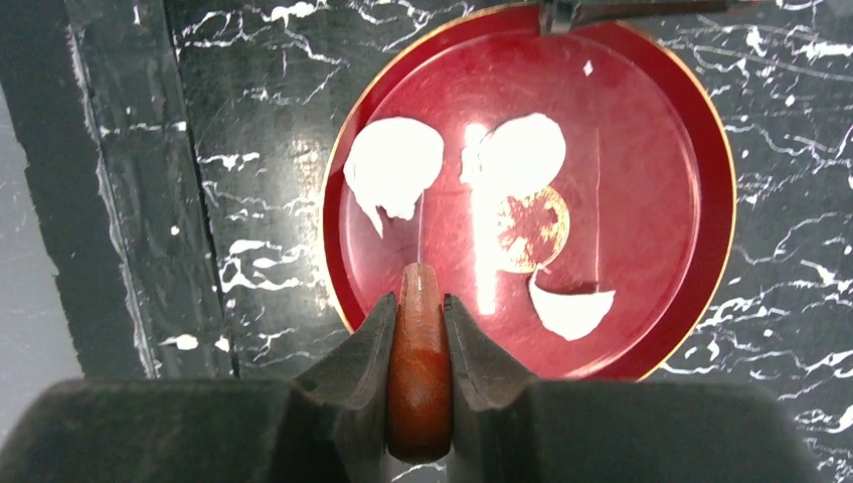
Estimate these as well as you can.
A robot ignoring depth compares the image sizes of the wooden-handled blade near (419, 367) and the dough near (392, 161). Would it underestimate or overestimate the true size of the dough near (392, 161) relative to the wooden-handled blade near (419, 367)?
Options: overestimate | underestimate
underestimate
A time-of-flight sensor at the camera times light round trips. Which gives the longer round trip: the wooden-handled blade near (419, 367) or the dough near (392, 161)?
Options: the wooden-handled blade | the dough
the dough
